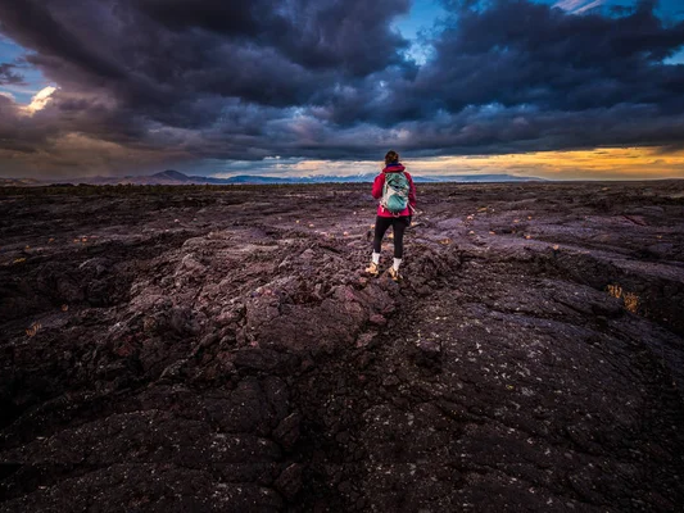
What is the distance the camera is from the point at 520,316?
21.7 ft

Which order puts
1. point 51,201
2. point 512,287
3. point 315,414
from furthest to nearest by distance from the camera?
point 51,201, point 512,287, point 315,414

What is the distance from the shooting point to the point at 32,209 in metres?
27.1

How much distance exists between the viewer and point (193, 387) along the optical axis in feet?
15.8

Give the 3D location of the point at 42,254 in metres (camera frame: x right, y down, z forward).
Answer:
(-11.59, -0.07, 12.14)

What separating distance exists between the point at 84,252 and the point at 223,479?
42.8ft

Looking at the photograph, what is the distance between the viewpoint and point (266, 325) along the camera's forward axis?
6000 mm

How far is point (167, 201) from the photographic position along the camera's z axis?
32.8m

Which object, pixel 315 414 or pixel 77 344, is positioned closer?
pixel 315 414

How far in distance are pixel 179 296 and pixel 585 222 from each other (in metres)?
18.8

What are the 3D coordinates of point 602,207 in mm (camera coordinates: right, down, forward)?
(17569, -3320, 21528)

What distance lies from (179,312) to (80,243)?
37.9 ft

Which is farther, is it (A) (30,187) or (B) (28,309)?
(A) (30,187)

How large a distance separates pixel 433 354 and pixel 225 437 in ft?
11.1

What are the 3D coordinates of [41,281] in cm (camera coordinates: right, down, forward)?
(-895, 75, 934)

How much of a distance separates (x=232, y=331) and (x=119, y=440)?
7.59 feet

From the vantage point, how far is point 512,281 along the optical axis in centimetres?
843

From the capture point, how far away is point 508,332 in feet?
19.6

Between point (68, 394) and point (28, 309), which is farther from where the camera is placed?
point (28, 309)

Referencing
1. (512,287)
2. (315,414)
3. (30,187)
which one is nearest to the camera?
(315,414)

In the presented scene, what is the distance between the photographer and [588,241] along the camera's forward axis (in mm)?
12460

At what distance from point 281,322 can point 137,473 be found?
9.92ft

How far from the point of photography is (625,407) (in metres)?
4.47
